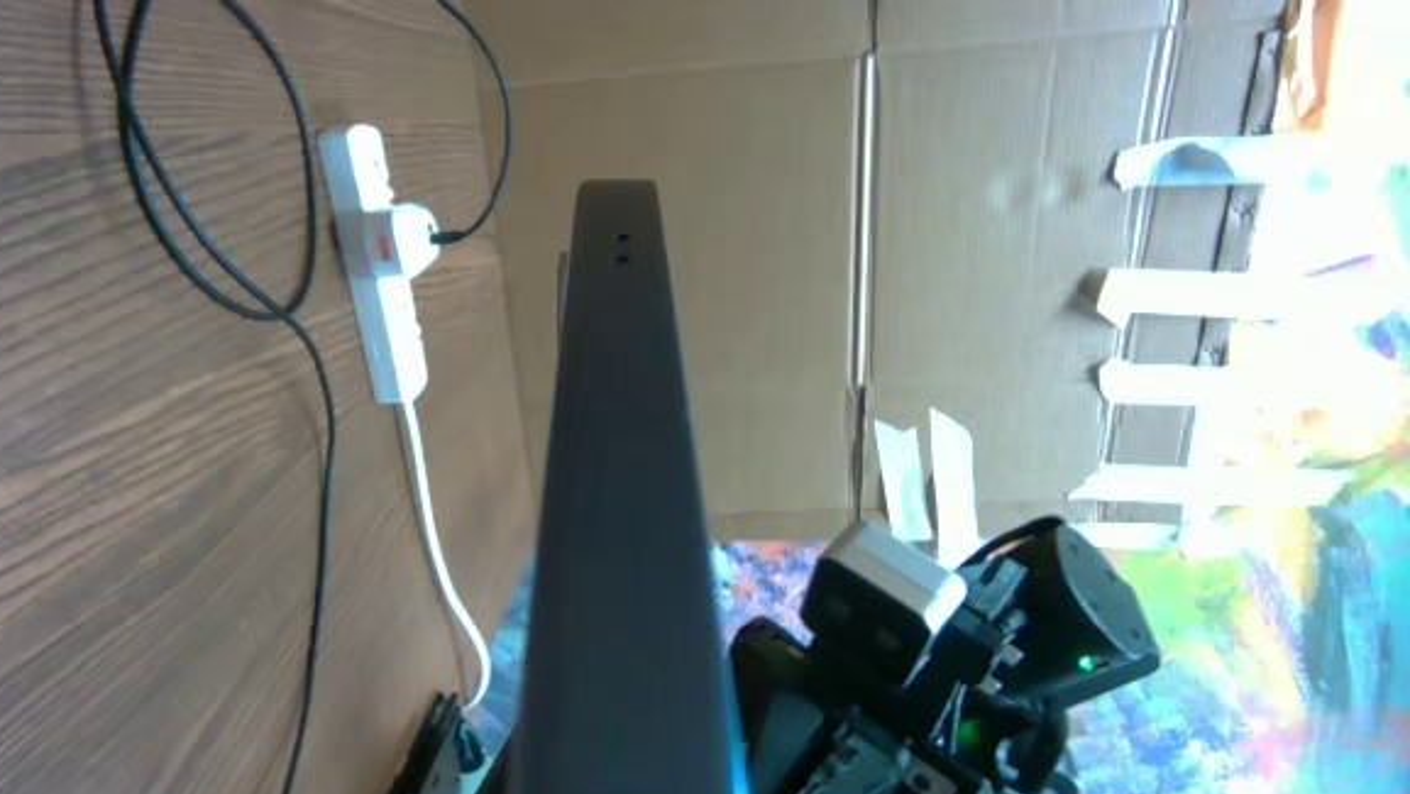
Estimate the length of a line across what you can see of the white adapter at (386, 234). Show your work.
Real size ≈ 20.3 cm
Endpoints: (364, 125), (419, 390)
Size in pixels = √((419 - 364)² + (390 - 125)²) = 271 px
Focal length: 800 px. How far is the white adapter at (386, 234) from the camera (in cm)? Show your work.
Depth = focal length × real size / size in pixels = 800 × 20.3 / 271 = 59.9 cm
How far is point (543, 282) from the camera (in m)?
0.998
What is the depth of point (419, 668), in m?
0.694
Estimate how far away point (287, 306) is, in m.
0.507
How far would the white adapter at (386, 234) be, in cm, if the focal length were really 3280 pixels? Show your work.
Depth = focal length × real size / size in pixels = 3280 × 20.3 / 271 = 245.7 cm
